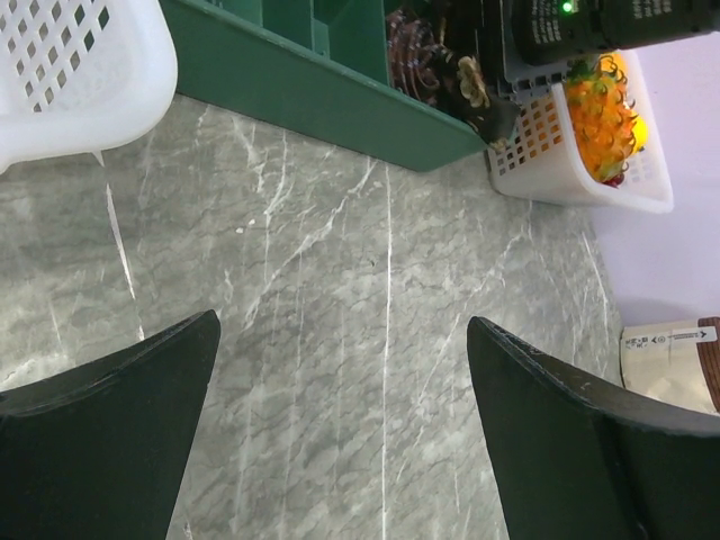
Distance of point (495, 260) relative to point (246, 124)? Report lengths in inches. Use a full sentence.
As the crow flies, point (246, 124) to point (495, 260) is 10.8 inches.
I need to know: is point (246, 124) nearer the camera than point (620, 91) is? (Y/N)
Y
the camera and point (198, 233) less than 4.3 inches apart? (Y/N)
N
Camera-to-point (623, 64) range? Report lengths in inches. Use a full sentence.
From the viewpoint of this photo, point (623, 64) is 21.3 inches away.
